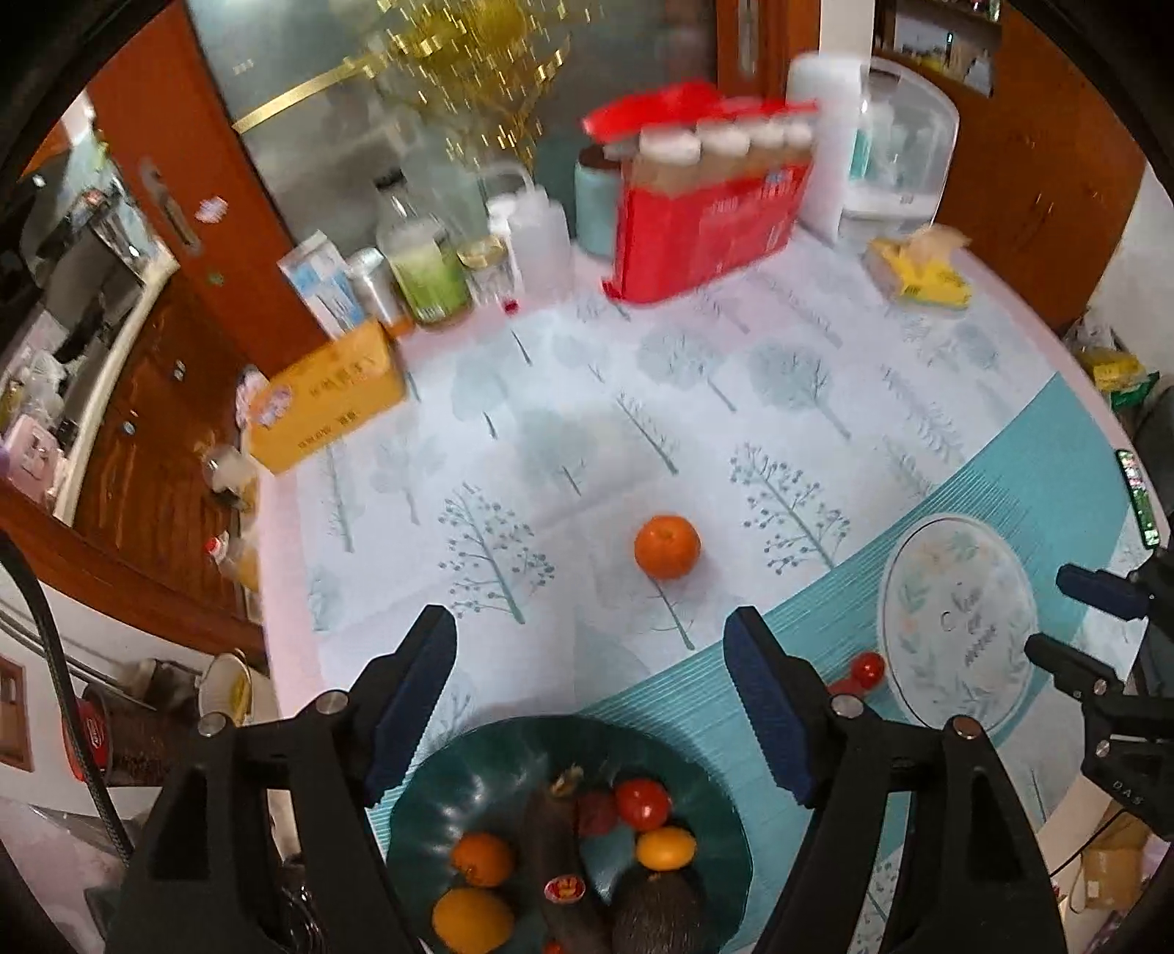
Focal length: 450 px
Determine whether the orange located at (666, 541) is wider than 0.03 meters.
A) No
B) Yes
B
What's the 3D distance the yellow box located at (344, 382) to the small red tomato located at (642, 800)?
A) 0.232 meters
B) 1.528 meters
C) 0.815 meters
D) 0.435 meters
D
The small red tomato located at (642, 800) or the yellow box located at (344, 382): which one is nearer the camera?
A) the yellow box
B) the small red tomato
B
